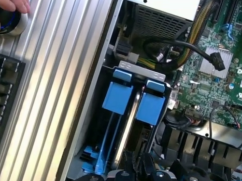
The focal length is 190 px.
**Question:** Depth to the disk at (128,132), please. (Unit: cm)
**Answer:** The disk at (128,132) sits about 18.2 centimeters away.

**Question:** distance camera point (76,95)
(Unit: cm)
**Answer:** It's roughly 33.9 centimeters from the lens.

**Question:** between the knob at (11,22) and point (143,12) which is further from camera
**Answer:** I'd go with the knob at (11,22).

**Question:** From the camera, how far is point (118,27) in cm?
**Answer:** About 19.1 centimeters.

